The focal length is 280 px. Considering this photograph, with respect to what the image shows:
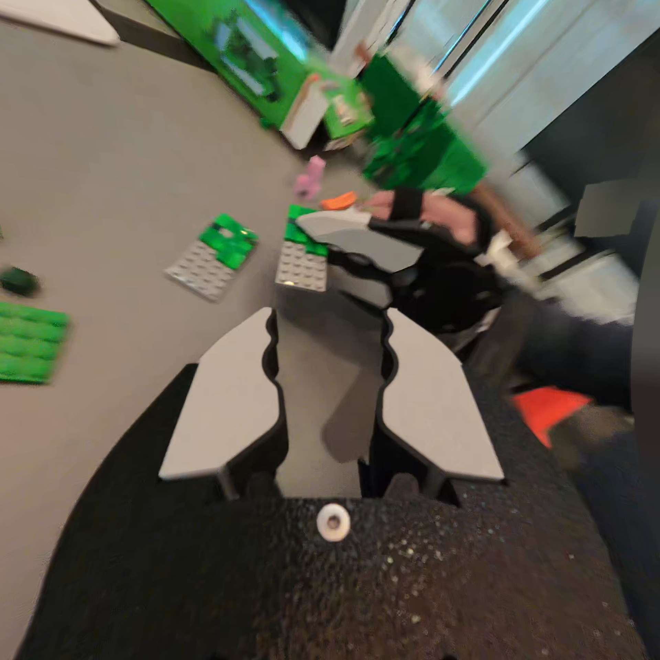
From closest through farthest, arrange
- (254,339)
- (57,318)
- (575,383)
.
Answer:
(254,339) < (57,318) < (575,383)

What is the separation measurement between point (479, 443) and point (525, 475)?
0.010 meters

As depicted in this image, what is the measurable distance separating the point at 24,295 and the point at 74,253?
3.4 cm

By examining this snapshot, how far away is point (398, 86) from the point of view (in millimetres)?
548

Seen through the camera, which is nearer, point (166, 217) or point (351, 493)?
point (351, 493)

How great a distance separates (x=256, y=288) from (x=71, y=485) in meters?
0.146

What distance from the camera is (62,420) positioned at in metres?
0.115

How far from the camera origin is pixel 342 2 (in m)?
1.113

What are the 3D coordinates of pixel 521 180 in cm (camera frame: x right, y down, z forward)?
(212.0, -165.5, 306.9)

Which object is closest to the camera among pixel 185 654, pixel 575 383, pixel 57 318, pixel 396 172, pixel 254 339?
pixel 185 654

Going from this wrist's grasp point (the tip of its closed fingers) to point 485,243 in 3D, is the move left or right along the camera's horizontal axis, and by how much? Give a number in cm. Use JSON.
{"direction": "right", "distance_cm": 11.4}

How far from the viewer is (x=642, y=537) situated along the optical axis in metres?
0.164

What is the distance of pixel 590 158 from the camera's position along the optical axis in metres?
2.034

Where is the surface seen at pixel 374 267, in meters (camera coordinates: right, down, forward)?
(0.035, -0.049, 0.217)

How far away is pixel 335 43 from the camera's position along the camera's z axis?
3.918 ft

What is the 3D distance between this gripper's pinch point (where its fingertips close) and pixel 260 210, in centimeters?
17.3

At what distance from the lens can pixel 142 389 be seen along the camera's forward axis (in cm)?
13.7

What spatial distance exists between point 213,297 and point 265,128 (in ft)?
0.953

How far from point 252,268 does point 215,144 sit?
6.07 inches

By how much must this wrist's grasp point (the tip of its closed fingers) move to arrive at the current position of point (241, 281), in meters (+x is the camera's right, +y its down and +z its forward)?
(-0.066, -0.027, 0.062)

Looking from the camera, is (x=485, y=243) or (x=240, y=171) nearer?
(x=485, y=243)

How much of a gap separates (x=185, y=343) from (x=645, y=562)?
0.948 ft

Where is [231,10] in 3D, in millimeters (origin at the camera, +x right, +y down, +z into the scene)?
(-110, -357, 309)

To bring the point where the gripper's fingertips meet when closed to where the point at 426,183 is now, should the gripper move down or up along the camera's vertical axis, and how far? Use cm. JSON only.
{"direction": "up", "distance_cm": 28.3}

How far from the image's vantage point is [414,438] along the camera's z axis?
68mm

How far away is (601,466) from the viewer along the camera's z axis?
0.221m

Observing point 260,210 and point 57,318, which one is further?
point 260,210
